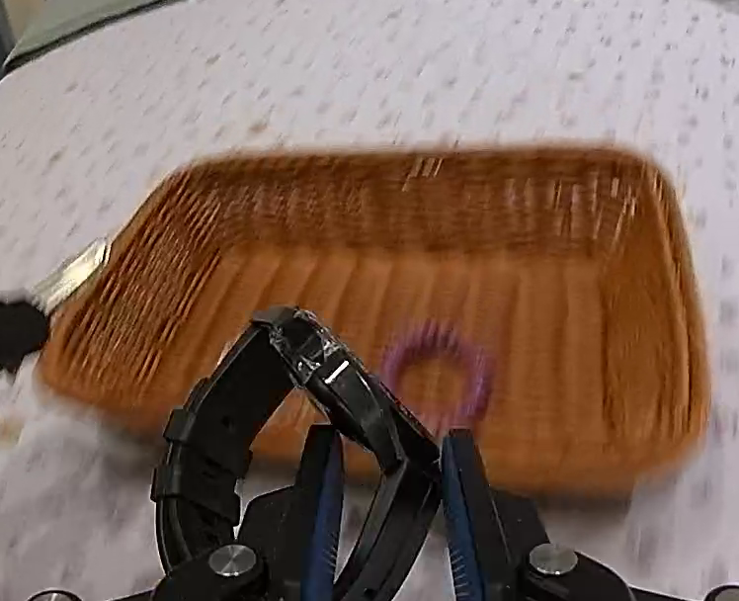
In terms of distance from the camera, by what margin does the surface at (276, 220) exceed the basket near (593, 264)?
~53 mm

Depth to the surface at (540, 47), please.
~551 mm

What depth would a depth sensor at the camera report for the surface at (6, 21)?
~1710 mm

